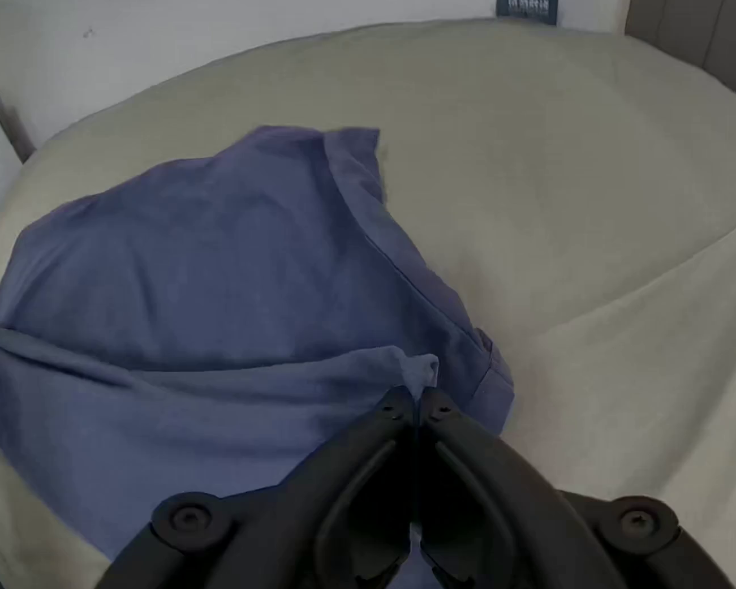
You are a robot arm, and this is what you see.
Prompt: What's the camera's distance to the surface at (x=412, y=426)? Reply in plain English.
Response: The distance between the lens and the surface at (x=412, y=426) is 9.0 cm.

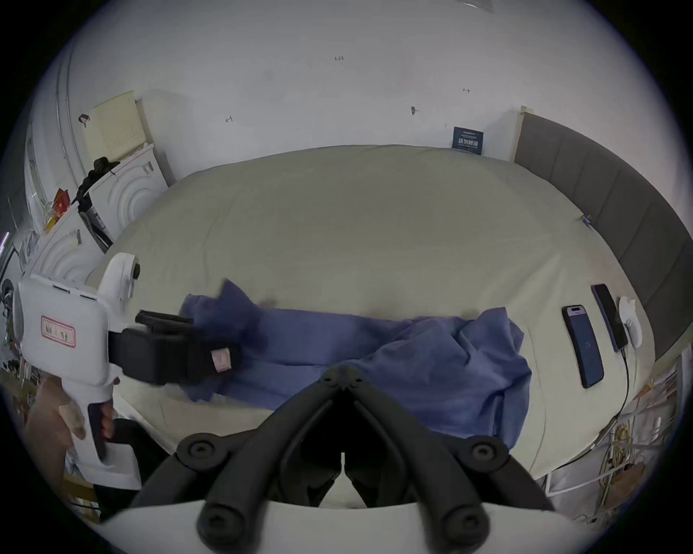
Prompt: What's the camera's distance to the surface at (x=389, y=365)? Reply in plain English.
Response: The distance between the lens and the surface at (x=389, y=365) is 15.7 cm.

